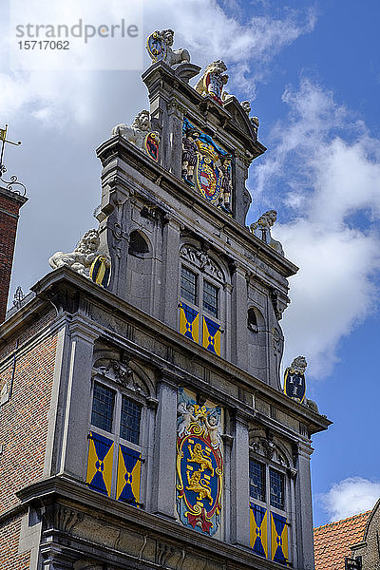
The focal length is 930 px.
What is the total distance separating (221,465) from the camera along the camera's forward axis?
20.5m

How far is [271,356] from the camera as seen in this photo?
78.4 ft

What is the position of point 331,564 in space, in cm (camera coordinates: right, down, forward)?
(427, 846, 2798)

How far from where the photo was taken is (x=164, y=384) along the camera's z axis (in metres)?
19.4

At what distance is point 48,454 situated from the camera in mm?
16844

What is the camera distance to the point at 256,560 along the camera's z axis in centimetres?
1973

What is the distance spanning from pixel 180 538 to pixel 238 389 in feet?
15.5

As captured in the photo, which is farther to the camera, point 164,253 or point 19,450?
point 164,253

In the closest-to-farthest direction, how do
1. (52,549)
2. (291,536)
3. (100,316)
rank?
(52,549), (100,316), (291,536)

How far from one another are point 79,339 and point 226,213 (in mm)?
7680

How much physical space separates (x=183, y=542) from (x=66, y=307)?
5.13 metres

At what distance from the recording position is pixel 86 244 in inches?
773

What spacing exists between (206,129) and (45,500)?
40.2 feet

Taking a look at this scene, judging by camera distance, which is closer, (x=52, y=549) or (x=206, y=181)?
(x=52, y=549)

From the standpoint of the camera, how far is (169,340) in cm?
1981

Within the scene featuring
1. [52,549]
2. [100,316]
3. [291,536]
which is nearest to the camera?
[52,549]

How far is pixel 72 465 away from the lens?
16719mm

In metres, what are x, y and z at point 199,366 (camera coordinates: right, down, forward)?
(0.20, 1.81, 20.62)

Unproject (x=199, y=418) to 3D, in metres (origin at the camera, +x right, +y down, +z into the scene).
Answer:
(0.22, 2.92, 20.27)

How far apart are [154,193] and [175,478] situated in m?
6.77

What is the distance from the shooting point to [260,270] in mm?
24469

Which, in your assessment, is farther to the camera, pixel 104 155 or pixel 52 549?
pixel 104 155

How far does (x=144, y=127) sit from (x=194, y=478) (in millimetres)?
8527
